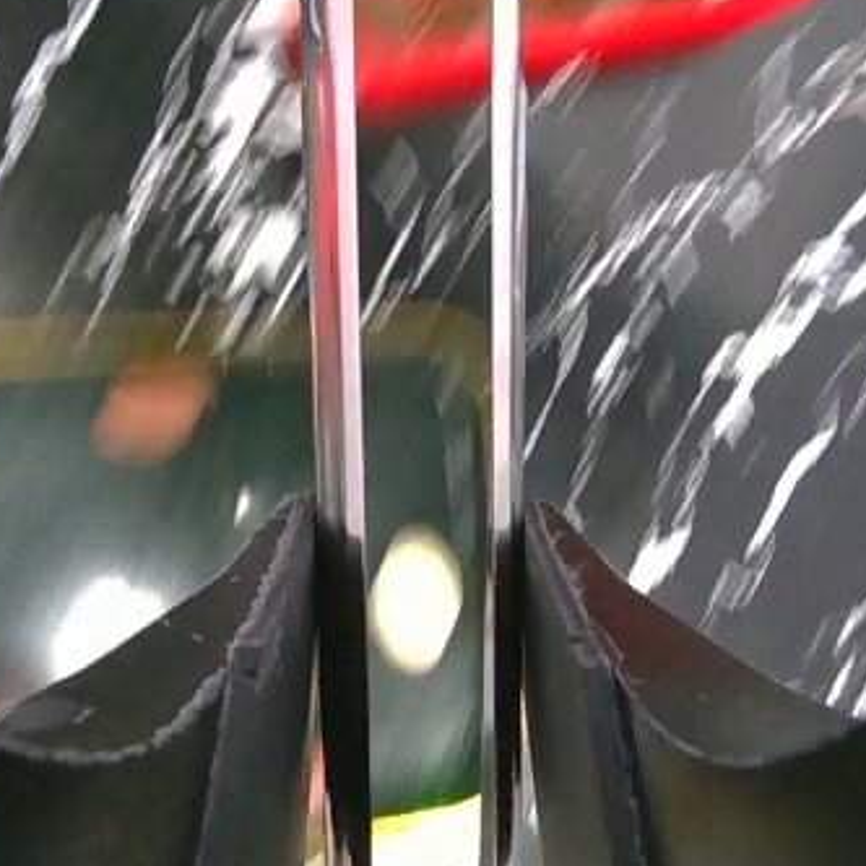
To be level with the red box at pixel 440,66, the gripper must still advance 21 cm.
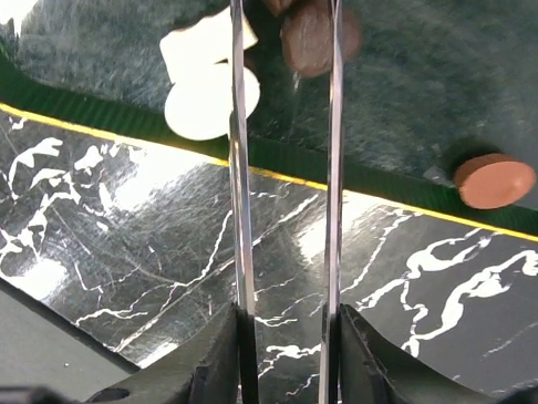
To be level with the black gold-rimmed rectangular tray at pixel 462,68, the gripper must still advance 11 cm.
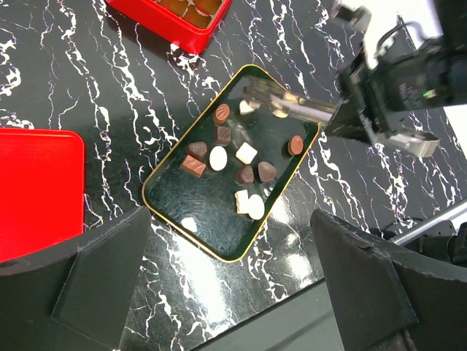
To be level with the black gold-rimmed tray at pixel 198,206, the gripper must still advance 17 cm.
